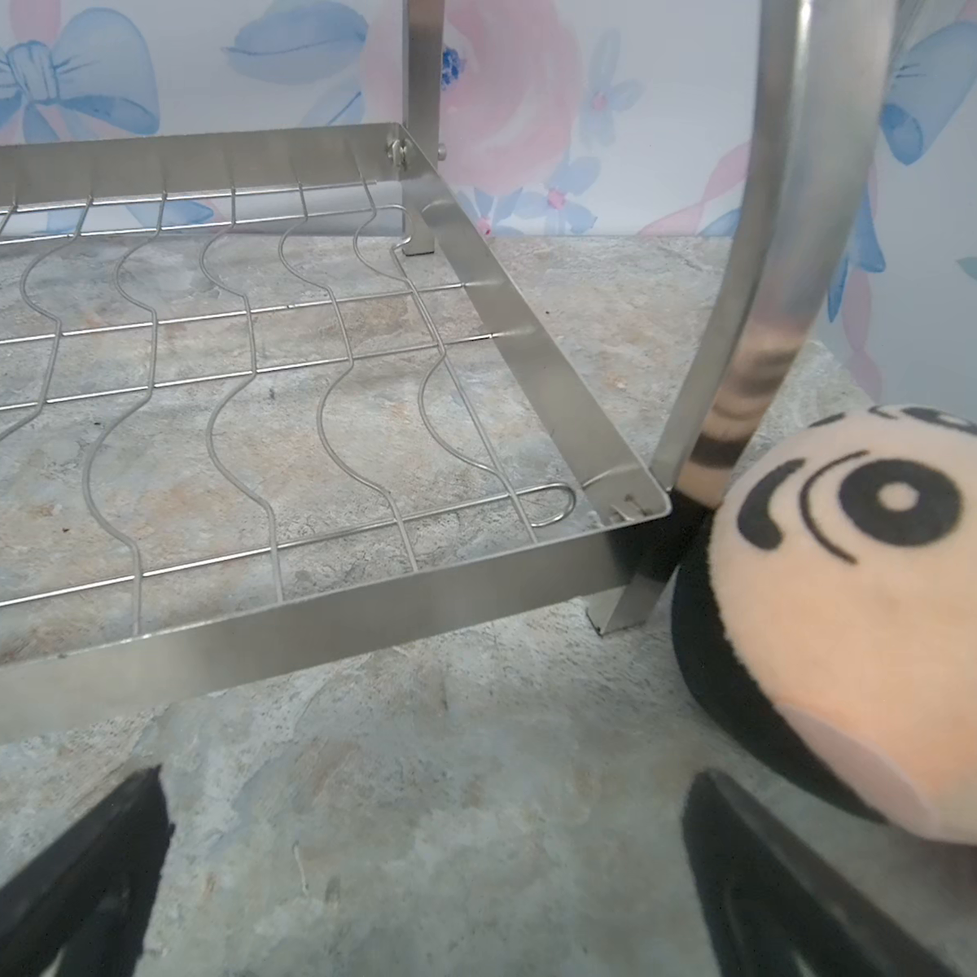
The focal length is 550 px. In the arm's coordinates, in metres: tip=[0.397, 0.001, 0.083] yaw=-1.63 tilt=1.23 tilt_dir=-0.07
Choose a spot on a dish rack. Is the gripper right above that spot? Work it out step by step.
Dish rack: pixel (125, 435)
Going straight down, the gripper lands at: (413, 888)
Error right in the image ≈ -0.131 m
Error up in the image ≈ 0.159 m
Image right, in the arm's axes = (cos(yaw), sin(yaw)) = (cos(-1.63), sin(-1.63)) = (-0.059, -0.998)
Image up, in the arm's axes = (-sin(yaw), cos(yaw)) = (0.998, -0.059)
Move = error right × image right + error up × image up = -0.131 × (-0.059, -0.998) + 0.159 × (0.998, -0.059) = (0.166, 0.121) m
Goal = tip + move = (0.397, 0.001) + (0.166, 0.121) = (0.563, 0.122) m
Length of the move = √(0.166² + 0.121²) = 0.205 m
Lined up (within 0.02 m)? 0.205 ≥ 0.02, so no
